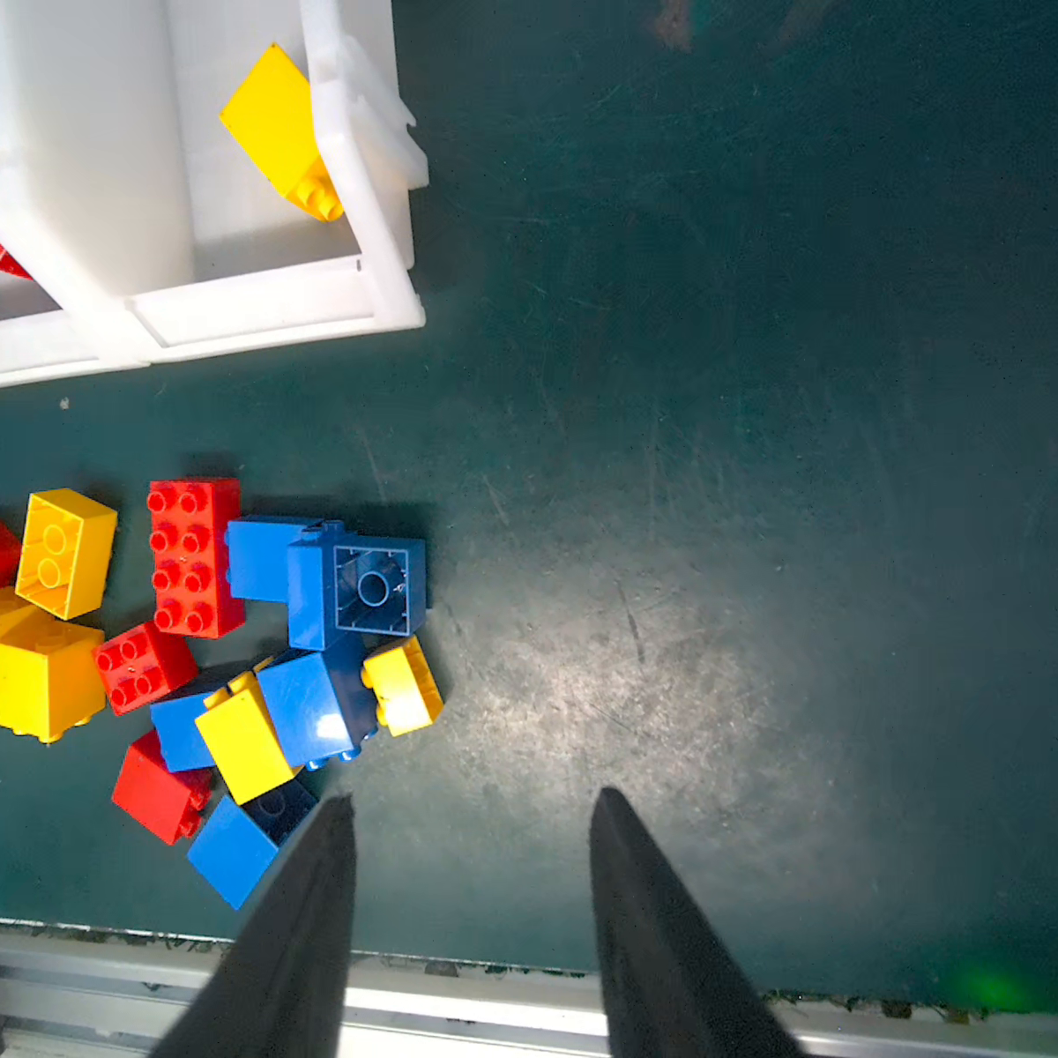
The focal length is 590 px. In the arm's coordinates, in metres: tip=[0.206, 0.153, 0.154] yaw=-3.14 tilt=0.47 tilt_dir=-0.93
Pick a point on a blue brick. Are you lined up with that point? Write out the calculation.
Blue brick: at (238, 852)
Going straight down, the gripper lands at: (561, 595)
Offset right in the image: about -0.131 m
Offset up in the image: about -0.107 m
Image right, in the arm's axes = (cos(yaw), sin(yaw)) = (cos(-3.14), sin(-3.14)) = (-1.000, -0.002)
Image up, in the arm's axes = (-sin(yaw), cos(yaw)) = (0.002, -1.000)
Move = offset right * image right + offset up * image up = -0.131 * (-1.000, -0.002) + (-0.107) * (0.002, -1.000) = (0.131, 0.107) m
Goal = tip + move = (0.206, 0.153) + (0.131, 0.107) = (0.337, 0.260) m
Length of the move = sqrt(0.131^2 + 0.107^2) = 0.169 m
Lined up (within 0.02 m)? 0.169 >= 0.02, so no
